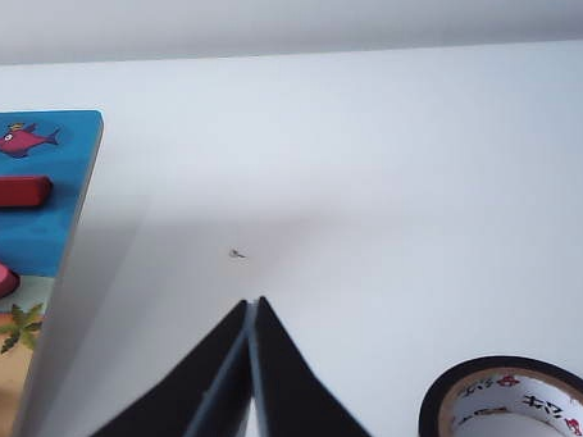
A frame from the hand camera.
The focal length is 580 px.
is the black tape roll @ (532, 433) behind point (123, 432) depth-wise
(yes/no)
Yes
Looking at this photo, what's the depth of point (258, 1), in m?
0.534 m or so.
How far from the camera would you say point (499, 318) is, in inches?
Its depth is about 9.9 in.
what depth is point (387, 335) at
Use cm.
24.5 cm from the camera.
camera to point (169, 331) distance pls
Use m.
It's about 0.252 m away.
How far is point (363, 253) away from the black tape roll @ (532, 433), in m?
Just about 0.115 m.
